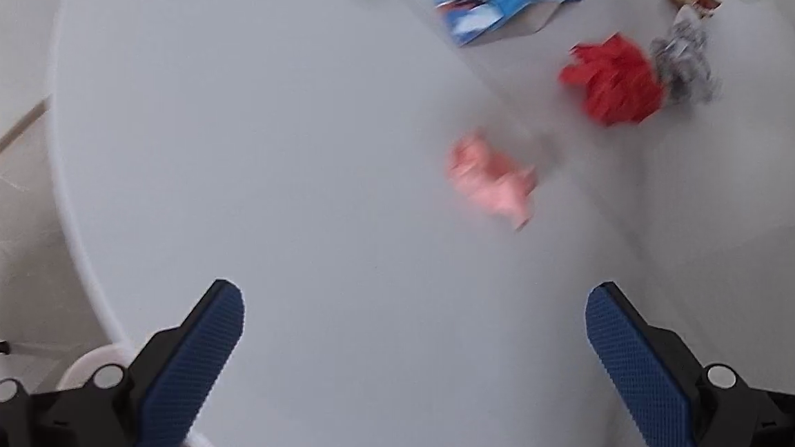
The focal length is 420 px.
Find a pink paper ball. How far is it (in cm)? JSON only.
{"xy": [491, 184], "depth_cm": 19.7}
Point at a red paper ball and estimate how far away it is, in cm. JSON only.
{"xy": [612, 81], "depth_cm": 20.7}
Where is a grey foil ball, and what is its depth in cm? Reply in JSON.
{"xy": [688, 63], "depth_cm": 21.5}
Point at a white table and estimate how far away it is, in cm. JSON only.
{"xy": [284, 174], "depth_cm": 19.8}
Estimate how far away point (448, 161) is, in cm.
21.4
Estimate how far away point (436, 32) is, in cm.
24.4
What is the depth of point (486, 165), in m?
0.199
